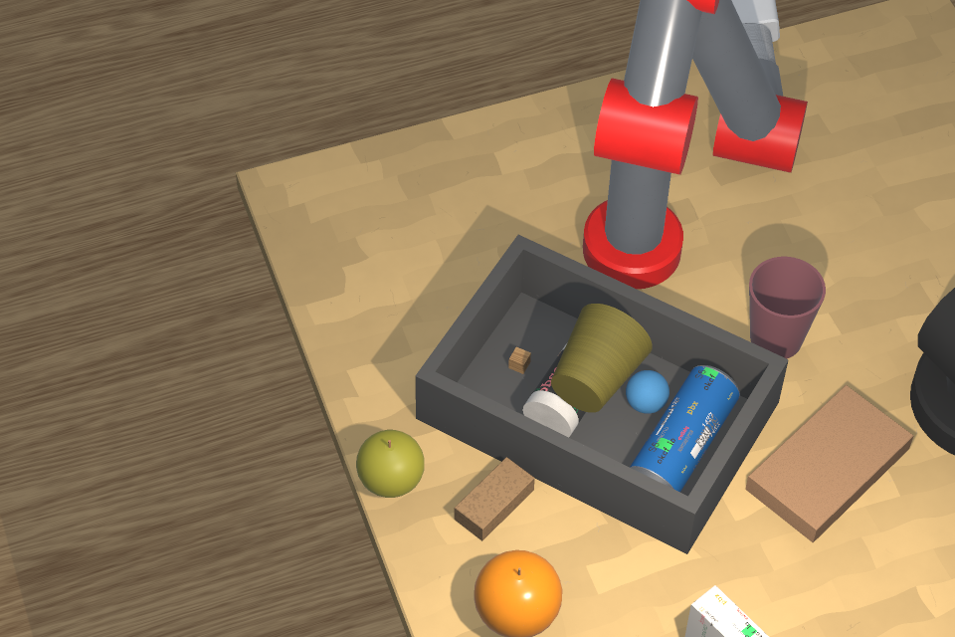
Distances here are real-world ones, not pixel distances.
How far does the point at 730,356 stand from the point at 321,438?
1199mm

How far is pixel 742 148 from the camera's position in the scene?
7.414ft

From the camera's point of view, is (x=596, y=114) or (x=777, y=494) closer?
(x=777, y=494)

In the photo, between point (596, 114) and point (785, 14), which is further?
point (785, 14)

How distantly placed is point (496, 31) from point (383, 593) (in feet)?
3.598

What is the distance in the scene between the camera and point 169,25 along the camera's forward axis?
366.7cm

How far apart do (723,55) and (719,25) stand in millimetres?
44

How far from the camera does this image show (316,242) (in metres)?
2.242

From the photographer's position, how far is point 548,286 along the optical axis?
2.170 metres

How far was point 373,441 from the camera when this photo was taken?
6.672 feet

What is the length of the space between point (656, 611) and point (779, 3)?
193.7 cm

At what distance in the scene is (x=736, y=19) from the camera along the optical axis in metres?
2.104

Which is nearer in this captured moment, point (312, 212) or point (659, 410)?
point (659, 410)

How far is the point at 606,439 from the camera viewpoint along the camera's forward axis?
2101mm

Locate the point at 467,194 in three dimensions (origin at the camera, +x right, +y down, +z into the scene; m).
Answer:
(-0.011, -0.132, 2.282)

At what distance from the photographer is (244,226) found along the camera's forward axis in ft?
11.203

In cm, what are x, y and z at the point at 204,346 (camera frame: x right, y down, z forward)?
(-41.7, 4.3, 327.8)
